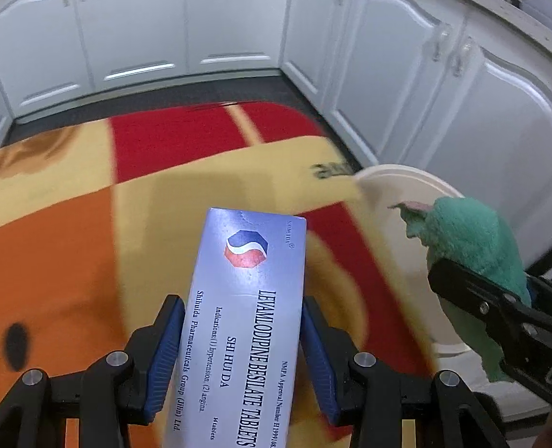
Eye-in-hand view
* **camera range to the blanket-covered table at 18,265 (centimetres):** 16.2
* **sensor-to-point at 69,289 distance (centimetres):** 16.3
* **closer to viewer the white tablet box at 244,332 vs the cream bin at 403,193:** white tablet box
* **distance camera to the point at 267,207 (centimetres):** 22.8
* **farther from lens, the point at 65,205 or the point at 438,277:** point at 65,205
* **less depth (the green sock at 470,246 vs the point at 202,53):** green sock at 470,246
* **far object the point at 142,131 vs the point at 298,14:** point at 298,14
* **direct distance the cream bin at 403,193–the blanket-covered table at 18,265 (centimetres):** 47.0
